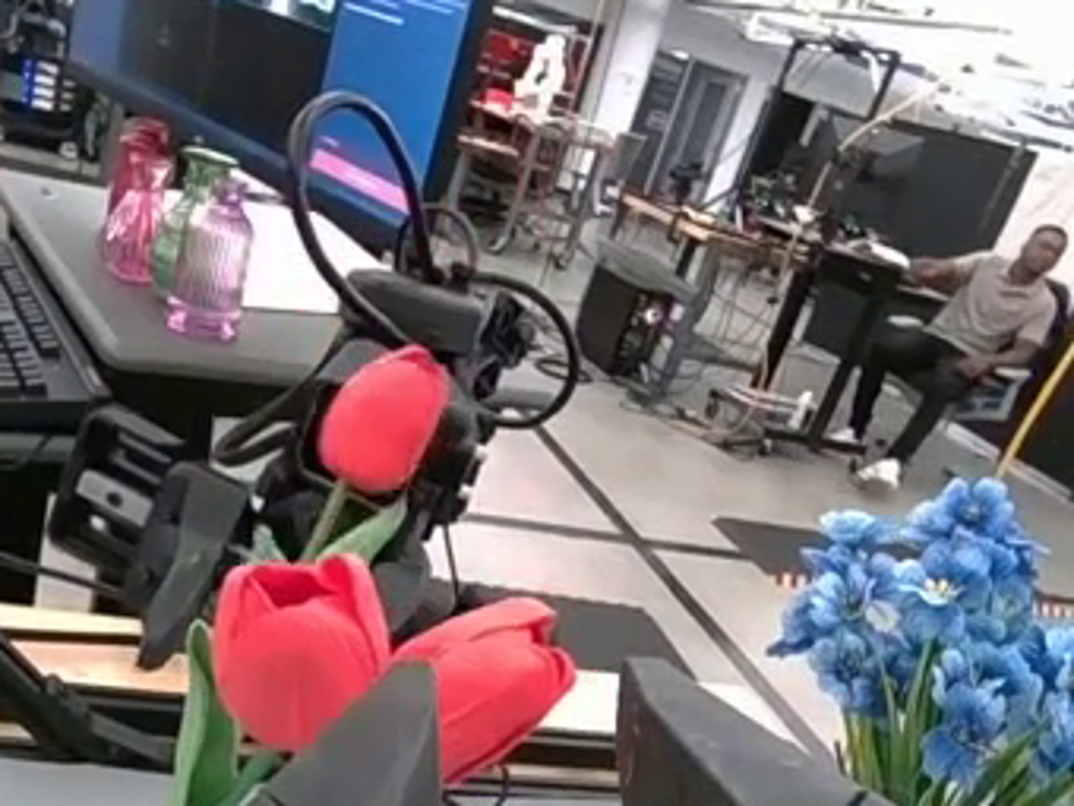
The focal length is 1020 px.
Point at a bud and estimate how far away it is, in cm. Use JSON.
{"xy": [383, 418], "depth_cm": 32.3}
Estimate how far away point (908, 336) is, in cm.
422.9
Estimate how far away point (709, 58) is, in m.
4.84
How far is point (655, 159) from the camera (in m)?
4.94
